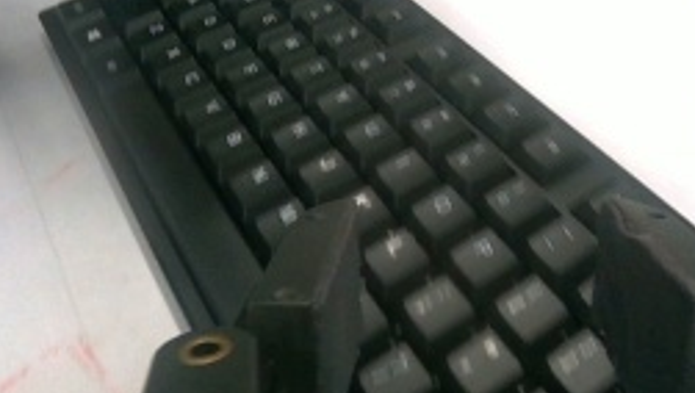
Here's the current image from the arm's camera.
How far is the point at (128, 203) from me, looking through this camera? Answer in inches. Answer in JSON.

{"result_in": 8.4}

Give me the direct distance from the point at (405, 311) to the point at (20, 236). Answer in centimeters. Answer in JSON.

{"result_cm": 13.6}

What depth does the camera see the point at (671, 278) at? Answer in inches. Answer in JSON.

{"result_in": 2.8}

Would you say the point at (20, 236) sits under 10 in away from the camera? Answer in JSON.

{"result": true}

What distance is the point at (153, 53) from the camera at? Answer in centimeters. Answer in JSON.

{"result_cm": 23.5}

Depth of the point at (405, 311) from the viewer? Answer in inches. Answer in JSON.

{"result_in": 5.9}

